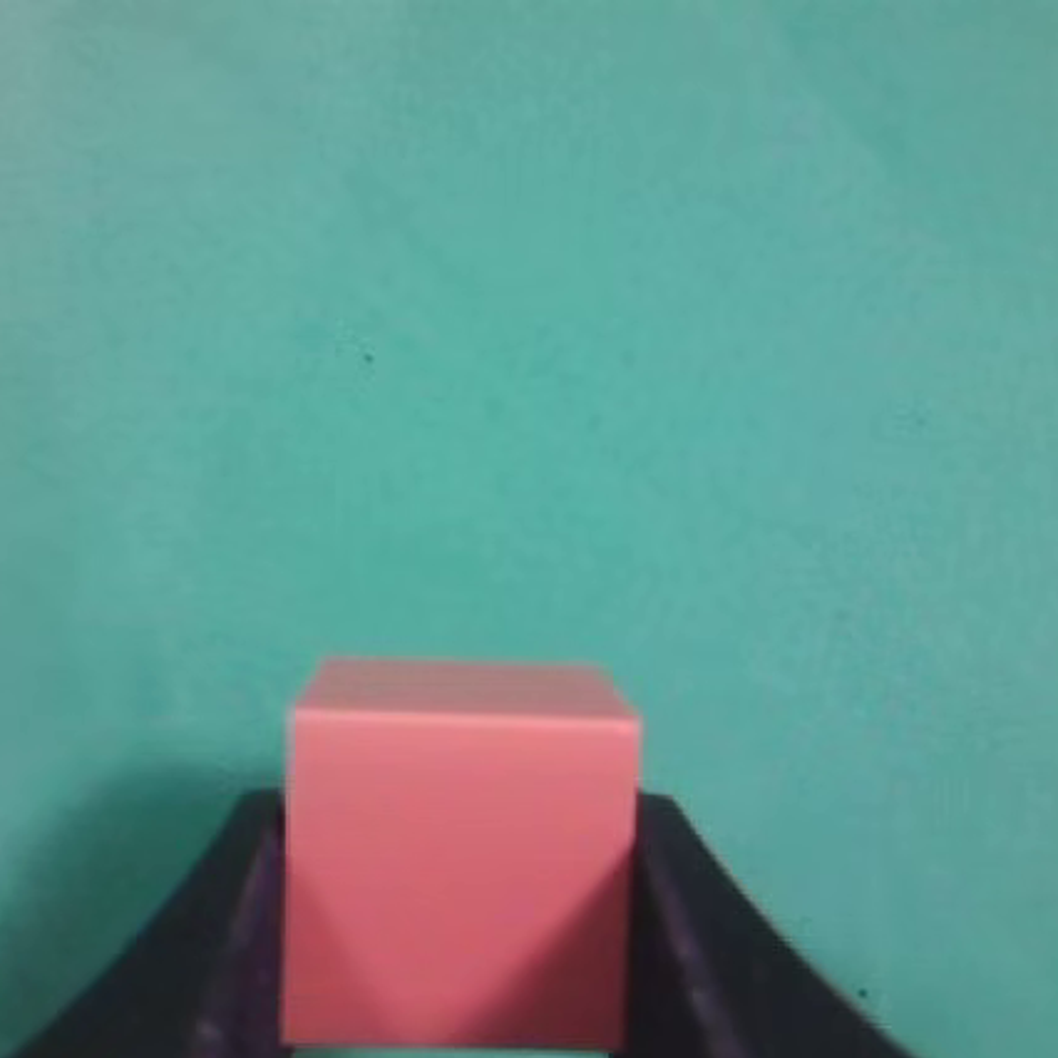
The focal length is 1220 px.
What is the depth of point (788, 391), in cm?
18.6
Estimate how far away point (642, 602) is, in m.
0.181
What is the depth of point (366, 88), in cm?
18.7
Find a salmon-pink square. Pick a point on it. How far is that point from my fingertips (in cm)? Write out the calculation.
Where the fingertips would meet: at (448, 806), depth ≈ 12.1 cm
Salmon-pink square: at (463, 793), depth ≈ 11.0 cm
Forward = object depth - fingertip depth = 11.0 - 12.1 = -1.1 cm
Right of the fingertips ≈ 0.1 cm
Down from the fingertips ≈ -0.4 cm
Total distance = √(forward² + right² + down²) = √((-1.1)² + 0.1² + (-0.4)²) = 1.2 cm
